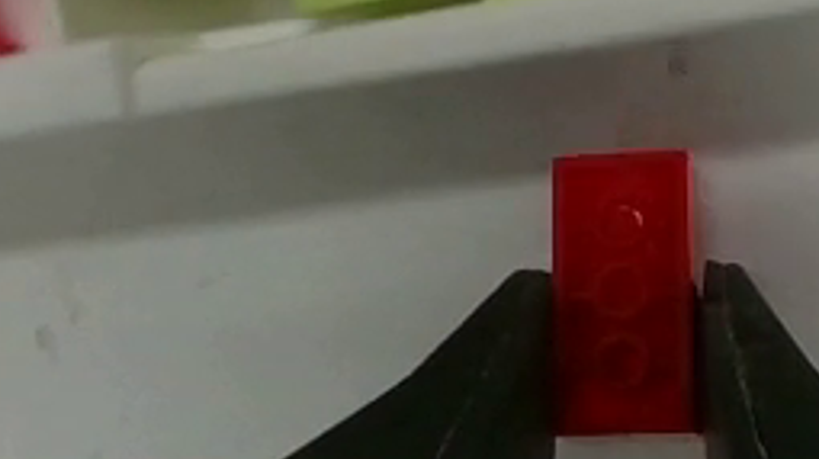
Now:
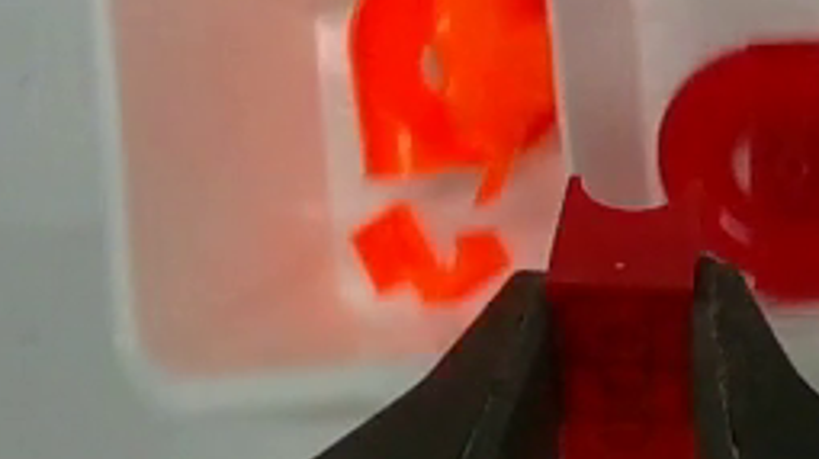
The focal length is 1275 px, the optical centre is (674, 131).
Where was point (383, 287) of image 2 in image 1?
out of view
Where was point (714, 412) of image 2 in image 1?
on the gripper
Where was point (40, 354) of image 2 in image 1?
out of view
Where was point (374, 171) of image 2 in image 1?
out of view
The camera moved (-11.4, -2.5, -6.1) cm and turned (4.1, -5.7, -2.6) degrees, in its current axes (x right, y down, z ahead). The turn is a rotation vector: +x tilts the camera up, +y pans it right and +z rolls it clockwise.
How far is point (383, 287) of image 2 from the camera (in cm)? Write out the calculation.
Same point in image 1: out of view, so can't triangulate
Depth ≈ 28.5 cm
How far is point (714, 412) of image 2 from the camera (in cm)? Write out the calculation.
Same point in image 1: it moves with the camera, so can't triangulate
Depth ≈ 10.3 cm
